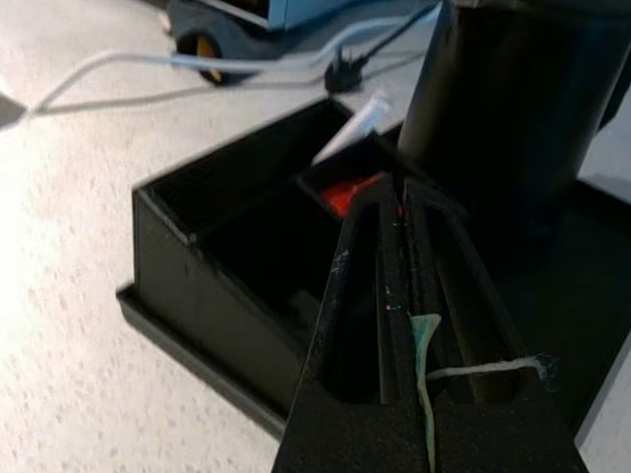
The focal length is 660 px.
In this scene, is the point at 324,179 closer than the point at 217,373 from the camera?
No

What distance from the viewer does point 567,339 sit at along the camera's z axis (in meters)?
0.42

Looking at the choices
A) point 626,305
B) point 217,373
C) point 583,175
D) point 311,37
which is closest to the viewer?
point 217,373

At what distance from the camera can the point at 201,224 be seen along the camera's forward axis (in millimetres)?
360

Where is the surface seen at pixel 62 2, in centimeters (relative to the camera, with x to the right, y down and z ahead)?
(-26.7, -24.8, 70.4)

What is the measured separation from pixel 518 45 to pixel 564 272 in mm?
184

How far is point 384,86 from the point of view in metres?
0.66

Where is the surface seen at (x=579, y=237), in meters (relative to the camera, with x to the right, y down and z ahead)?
(0.208, 0.001, 0.506)

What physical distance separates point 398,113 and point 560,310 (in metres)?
0.26

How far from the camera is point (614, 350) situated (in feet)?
1.33

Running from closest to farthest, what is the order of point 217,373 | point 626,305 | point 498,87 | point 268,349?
1. point 268,349
2. point 217,373
3. point 498,87
4. point 626,305

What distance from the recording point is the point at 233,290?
30.7 cm

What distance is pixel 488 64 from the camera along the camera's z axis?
1.241 ft

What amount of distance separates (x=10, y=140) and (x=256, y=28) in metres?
0.27

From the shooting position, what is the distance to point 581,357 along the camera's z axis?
0.40 meters

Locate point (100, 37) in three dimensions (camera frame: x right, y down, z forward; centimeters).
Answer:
(-20.9, -19.5, 65.2)

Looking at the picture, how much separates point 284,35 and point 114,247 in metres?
0.35

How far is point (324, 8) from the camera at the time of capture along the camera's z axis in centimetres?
72.0

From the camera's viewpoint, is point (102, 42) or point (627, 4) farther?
point (102, 42)

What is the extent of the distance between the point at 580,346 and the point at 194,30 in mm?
429

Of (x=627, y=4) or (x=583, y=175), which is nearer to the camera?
(x=627, y=4)

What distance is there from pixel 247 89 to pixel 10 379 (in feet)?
1.17

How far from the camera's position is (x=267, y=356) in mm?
314
